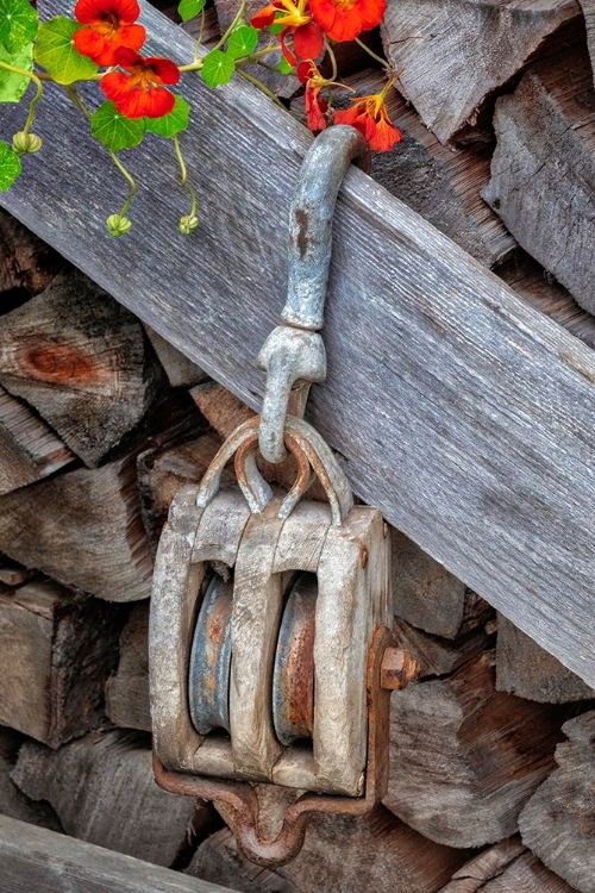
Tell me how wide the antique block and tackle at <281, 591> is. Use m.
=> 0.16m
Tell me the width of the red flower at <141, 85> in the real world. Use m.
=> 0.05m
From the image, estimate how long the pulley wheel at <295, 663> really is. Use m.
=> 0.12m
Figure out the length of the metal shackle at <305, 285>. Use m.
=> 0.23m
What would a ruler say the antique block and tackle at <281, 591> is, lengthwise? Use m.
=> 0.49m
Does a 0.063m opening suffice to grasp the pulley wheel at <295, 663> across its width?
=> yes
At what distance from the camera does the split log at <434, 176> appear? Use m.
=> 1.34m
